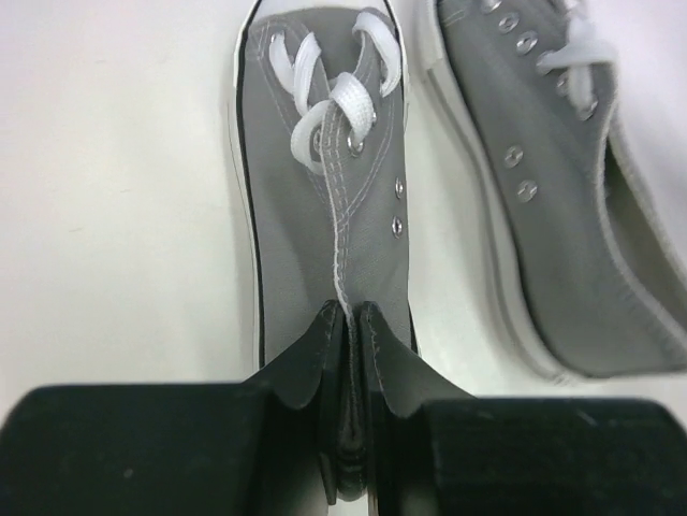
Depth reading at the spot at x=583, y=205? Round it.
16cm or so.

Depth reading at the spot at x=473, y=141? Round it.
21cm or so.

Depth reading at the spot at x=535, y=57? Round it.
17cm or so.

Depth reading at the spot at x=14, y=206? Round it.
19cm or so.

Depth reading at the spot at x=85, y=90? Round it.
21cm or so.

Depth reading at the spot at x=600, y=254? Round it.
15cm or so.

